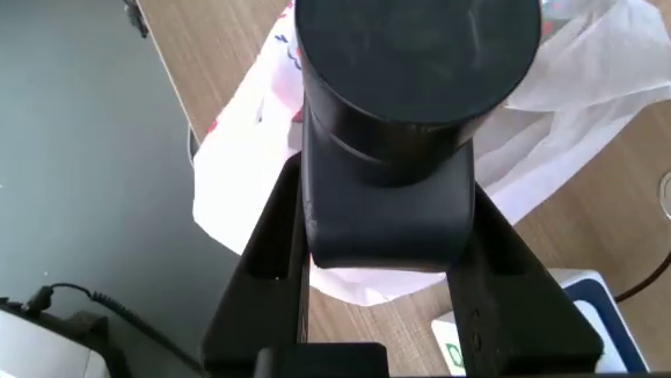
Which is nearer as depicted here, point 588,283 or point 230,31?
point 588,283

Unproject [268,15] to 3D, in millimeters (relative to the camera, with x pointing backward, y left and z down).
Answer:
(-335, 60, -155)

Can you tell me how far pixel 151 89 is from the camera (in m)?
0.961

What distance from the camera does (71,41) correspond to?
0.958m

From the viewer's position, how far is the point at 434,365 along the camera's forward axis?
29.3 cm

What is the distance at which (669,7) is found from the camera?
341 millimetres

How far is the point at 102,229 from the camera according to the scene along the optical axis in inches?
35.23

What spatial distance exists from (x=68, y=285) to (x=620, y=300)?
1013 millimetres

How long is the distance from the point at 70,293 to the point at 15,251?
159mm

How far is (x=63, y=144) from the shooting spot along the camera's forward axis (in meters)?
0.914

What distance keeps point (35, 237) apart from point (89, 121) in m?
0.298

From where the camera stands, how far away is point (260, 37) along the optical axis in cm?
32.9

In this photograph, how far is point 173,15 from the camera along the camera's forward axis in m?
0.323

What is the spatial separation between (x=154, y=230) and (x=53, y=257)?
0.228 m

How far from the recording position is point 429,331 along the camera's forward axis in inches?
11.62

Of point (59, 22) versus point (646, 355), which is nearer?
point (646, 355)

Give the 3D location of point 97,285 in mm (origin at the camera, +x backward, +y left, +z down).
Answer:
(-876, 547, 223)

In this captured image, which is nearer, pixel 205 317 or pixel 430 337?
pixel 430 337

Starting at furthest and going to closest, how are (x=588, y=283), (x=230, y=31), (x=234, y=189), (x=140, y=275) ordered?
(x=140, y=275), (x=230, y=31), (x=588, y=283), (x=234, y=189)

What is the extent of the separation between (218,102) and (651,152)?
0.414 metres

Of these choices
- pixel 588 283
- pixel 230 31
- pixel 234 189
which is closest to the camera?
pixel 234 189

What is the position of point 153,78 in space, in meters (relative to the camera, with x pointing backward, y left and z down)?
(-0.966, 0.466, -0.284)
